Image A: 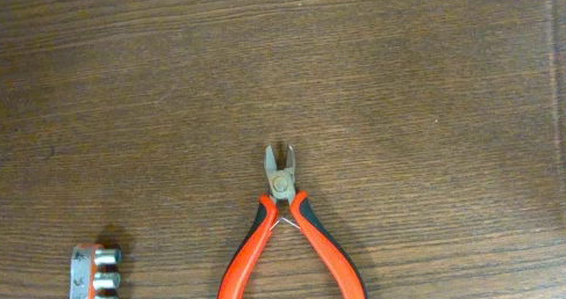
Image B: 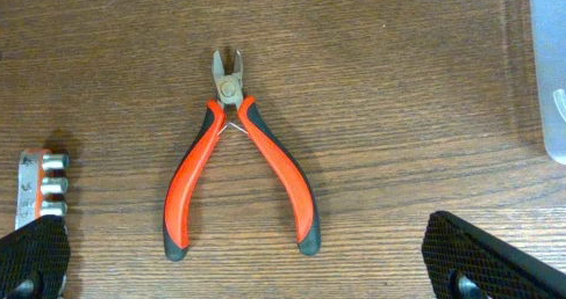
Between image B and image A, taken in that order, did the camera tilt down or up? Up.
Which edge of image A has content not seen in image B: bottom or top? Top.
